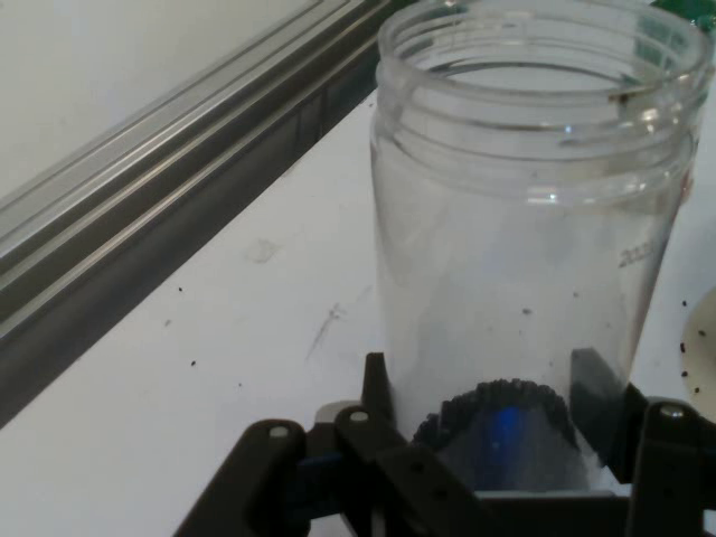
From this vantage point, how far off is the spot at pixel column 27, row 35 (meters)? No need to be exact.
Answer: 0.49 meters
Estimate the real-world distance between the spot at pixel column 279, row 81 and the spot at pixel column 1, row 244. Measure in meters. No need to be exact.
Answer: 0.30 meters
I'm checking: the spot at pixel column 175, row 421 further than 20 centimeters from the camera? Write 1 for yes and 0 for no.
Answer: 1
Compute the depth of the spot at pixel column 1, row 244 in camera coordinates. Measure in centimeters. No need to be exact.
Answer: 44 centimeters
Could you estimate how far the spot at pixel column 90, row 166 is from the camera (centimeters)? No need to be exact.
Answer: 51 centimeters
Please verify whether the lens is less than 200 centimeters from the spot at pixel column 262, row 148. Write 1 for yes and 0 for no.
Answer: 1
